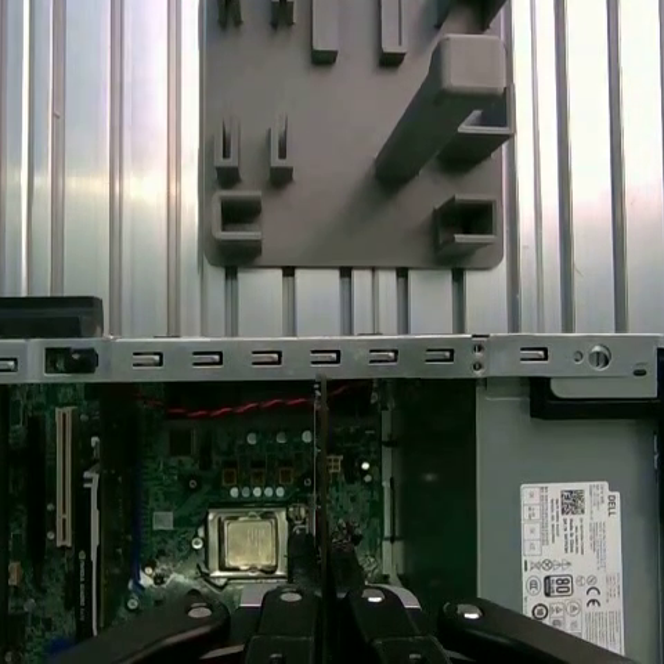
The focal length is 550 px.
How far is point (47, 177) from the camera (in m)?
0.369
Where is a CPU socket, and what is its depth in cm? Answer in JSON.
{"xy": [246, 538], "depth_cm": 35.2}
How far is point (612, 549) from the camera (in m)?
0.225
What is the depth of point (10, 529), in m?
0.349
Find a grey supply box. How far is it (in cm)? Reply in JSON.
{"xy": [357, 121], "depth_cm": 37.6}
